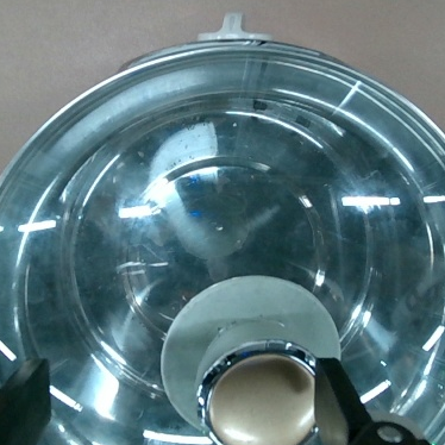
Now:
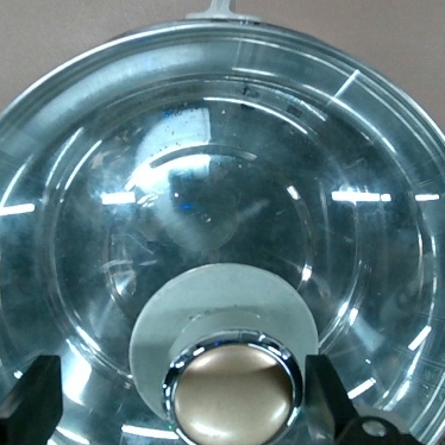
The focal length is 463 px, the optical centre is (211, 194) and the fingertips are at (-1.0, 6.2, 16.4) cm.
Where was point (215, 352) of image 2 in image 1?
[247, 362]
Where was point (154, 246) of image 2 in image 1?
[168, 256]
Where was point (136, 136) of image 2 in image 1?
[150, 151]
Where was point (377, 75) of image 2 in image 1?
[381, 86]
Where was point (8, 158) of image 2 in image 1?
[35, 180]
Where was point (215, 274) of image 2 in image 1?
[241, 286]
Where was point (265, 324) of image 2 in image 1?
[290, 332]
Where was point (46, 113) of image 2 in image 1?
[71, 136]
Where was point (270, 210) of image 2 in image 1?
[281, 216]
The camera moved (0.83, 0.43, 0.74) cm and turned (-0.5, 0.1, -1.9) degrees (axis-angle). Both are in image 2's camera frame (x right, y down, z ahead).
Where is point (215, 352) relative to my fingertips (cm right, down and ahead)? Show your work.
In image 1: (247, 362)
Lens distortion: small
Without the rotation = (247, 362) rotated by (0.5, -0.1, 1.9) degrees = (241, 359)
Shift in x = 241 - 215 = 26 px
Pixels from centre = 241 - 211 = 30 px
Depth = (focal length * move right - pixels from centre * move ahead) / shift = (463 * 0.83 - 30 * 0.74) / 26 = (384.29 - 22.2) / 26 = 362.09 / 26 = 13.9 cm
Right of the camera = (x - centre x) * depth / focal length = (215 - 211) * 13.9 / 463 = 0.1 cm
Down from the camera = (y - centre y) * depth / focal length = (352 - 194) * 13.9 / 463 = 4.7 cm
From the fingertips = (right, down, depth) - fingertips = (0.1, 4.7, 13.9) - (-1.0, 6.2, 16.4) = (1.1, -1.5, -2.5) cm
Between the fingers? maybe
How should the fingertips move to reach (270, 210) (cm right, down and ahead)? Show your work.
In image 1: (281, 216)
Lens distortion: small
Without the rotation = (281, 216) rotated by (0.5, -0.1, 1.9) degrees = (279, 214)
Shift in x = 279 - 270 = 9 px, too small to triangulate
Depth by eye ≈ 20.3 cm
Right of the camera = (x - centre x) * depth / focal length = (270 - 211) * 20.3 / 463 = 2.6 cm
Down from the camera = (y - centre y) * depth / focal length = (210 - 194) * 20.3 / 463 = 0.7 cm
From the fingertips = (right, down, depth) - fingertips = (2.6, 0.7, 20.3) - (-1.0, 6.2, 16.4) = (3.6, -5.5, 3.9) cm
Between the fingers? no
